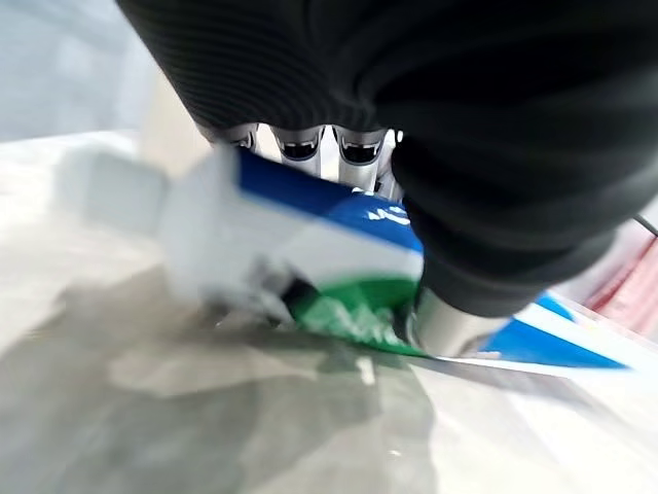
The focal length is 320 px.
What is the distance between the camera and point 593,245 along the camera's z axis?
6.9cm

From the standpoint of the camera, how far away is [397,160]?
75mm

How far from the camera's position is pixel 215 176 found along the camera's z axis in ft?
0.358

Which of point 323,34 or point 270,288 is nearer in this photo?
point 323,34

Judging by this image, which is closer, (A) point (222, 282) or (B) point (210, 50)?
(B) point (210, 50)

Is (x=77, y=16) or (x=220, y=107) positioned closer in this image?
(x=220, y=107)

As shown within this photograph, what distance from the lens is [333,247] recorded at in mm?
125

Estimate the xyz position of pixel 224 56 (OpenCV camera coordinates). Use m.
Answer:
(-0.024, -0.045, 0.068)

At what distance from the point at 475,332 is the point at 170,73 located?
11.4 centimetres

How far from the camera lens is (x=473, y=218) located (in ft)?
0.207

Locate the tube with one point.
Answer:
(309, 242)

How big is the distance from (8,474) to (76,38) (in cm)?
48.5

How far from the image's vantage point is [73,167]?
107 millimetres

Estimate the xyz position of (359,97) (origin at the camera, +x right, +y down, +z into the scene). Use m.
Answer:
(0.005, -0.035, 0.066)

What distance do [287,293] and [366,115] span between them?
0.261ft

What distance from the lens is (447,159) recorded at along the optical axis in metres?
0.063

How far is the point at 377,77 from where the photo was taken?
0.058 metres

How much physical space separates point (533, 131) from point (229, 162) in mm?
92
